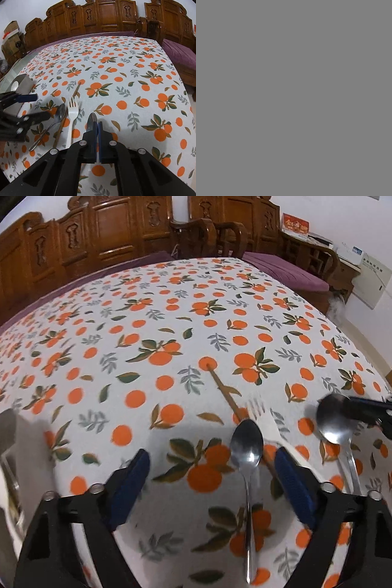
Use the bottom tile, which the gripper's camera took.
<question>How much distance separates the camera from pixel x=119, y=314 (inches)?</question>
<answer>10.8</answer>
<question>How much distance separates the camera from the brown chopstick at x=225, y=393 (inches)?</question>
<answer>7.3</answer>
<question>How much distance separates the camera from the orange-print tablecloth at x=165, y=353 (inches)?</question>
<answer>8.5</answer>
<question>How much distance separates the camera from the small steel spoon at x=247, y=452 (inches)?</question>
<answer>5.7</answer>
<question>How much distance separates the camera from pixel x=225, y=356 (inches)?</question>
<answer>8.5</answer>
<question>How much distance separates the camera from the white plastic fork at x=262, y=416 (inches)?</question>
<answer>6.7</answer>
